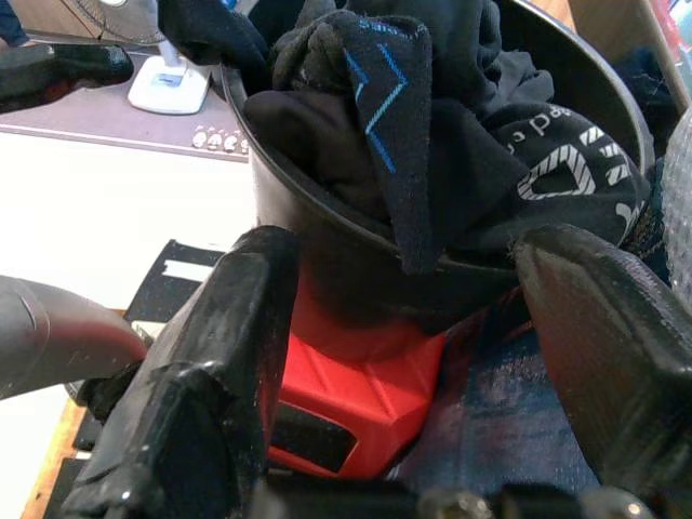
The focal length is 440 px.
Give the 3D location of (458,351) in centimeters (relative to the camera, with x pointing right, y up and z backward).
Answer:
(12.2, -10.6, -47.5)

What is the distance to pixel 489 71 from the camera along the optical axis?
24.5 cm

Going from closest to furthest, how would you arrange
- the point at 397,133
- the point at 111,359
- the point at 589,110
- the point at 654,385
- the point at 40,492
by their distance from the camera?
the point at 654,385, the point at 397,133, the point at 589,110, the point at 111,359, the point at 40,492

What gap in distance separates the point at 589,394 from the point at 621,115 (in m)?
0.320

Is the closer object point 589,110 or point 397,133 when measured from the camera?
point 397,133

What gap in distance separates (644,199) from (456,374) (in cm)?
29.1

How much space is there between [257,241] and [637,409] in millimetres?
65

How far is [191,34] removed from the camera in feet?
0.767

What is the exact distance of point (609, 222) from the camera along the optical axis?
19.5 cm

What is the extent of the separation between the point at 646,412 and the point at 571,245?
3.1cm

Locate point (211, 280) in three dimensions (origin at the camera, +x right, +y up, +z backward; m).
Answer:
(-0.021, -0.004, -0.069)

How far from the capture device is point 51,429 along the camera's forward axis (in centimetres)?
72.5

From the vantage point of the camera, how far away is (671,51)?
451 mm

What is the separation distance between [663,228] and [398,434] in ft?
1.061

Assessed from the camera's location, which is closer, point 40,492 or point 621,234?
point 621,234

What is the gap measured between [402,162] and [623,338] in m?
0.129

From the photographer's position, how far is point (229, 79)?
24.1 cm

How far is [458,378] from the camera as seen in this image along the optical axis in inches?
17.51

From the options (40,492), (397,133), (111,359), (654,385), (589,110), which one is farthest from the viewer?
(40,492)

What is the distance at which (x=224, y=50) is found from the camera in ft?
0.785

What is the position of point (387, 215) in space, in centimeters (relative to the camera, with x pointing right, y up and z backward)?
(2.0, 1.8, -20.9)

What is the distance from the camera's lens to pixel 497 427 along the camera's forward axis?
333 mm

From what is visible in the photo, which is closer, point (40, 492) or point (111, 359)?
point (111, 359)
